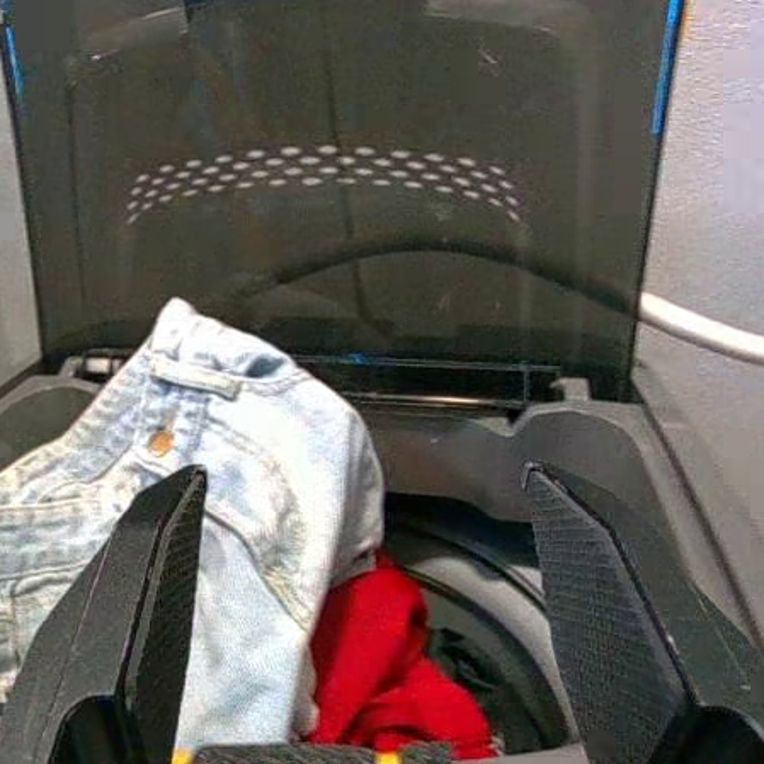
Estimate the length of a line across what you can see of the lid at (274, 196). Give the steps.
Actual size ≈ 41.2 cm
Endpoints: (26, 196), (650, 196)
Apparent size = 650 - 26 = 624 px
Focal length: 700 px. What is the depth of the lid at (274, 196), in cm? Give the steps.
Distance = focal length * actual size / apparent size = 700 * 41.2 / 624 = 46.2 cm
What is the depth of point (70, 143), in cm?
47.8
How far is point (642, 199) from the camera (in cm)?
41.4
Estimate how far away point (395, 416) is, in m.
0.479
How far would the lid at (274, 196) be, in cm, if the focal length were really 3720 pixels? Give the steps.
Distance = focal length * actual size / apparent size = 3720 * 41.2 / 624 = 245.6 cm
